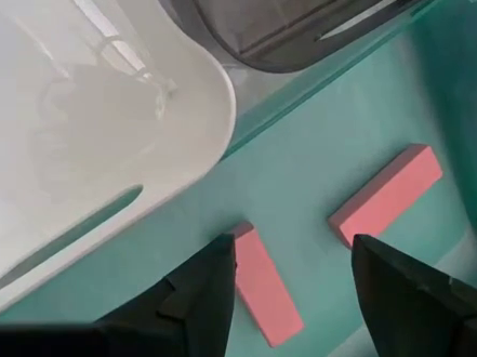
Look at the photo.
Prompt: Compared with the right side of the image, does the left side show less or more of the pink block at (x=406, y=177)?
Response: less

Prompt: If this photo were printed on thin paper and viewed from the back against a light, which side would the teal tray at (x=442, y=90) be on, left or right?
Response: left

